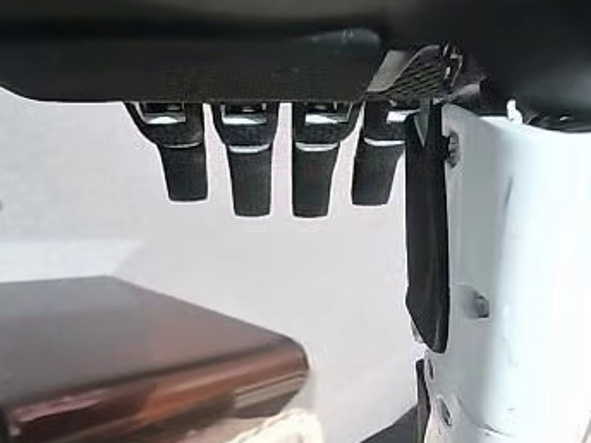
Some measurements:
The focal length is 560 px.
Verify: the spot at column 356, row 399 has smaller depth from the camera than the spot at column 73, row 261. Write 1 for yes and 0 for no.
0
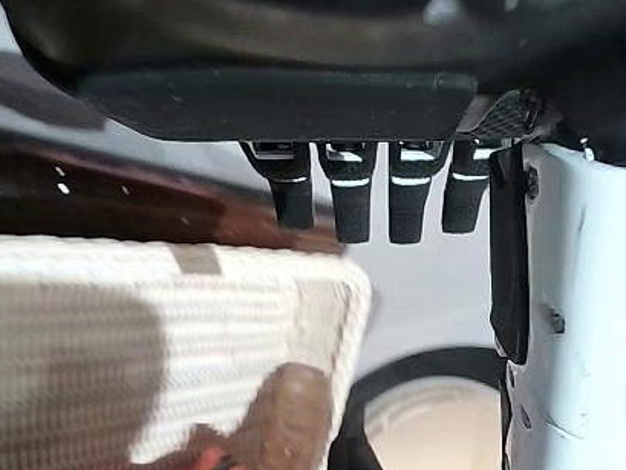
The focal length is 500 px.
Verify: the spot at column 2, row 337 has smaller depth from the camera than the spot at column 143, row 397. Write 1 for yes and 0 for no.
1
